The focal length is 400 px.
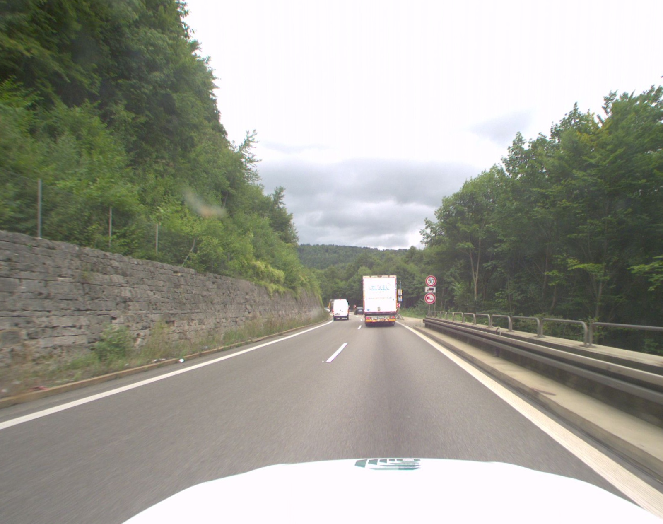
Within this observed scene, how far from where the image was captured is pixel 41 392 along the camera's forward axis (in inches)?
304

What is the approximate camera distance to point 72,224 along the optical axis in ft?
39.6

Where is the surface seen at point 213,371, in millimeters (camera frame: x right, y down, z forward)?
(-2942, 2807, 10546)

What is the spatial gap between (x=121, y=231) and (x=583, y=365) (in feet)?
44.1

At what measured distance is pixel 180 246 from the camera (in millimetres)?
17872

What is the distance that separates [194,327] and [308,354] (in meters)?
5.27

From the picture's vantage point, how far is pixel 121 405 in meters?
6.94

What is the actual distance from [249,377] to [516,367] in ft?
19.3

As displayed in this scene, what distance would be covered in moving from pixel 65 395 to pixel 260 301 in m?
18.0

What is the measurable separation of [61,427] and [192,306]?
36.5 ft

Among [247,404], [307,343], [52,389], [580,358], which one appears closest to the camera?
[580,358]

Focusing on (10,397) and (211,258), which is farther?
(211,258)

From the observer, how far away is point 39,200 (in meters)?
11.0

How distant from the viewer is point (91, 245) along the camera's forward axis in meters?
12.7

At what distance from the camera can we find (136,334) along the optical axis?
12.5 meters

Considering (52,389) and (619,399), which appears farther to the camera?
(52,389)

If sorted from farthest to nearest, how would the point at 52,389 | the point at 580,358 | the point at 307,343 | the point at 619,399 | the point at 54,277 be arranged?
1. the point at 307,343
2. the point at 54,277
3. the point at 52,389
4. the point at 580,358
5. the point at 619,399

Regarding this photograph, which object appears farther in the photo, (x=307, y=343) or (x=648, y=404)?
(x=307, y=343)

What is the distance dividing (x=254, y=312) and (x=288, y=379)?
51.2ft

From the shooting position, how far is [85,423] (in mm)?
5897

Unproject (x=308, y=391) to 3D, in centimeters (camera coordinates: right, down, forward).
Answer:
(-39, 238, 733)

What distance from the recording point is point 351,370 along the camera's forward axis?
9.59 metres

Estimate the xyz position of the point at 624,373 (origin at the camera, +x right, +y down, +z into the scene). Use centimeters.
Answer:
(360, 134, 439)
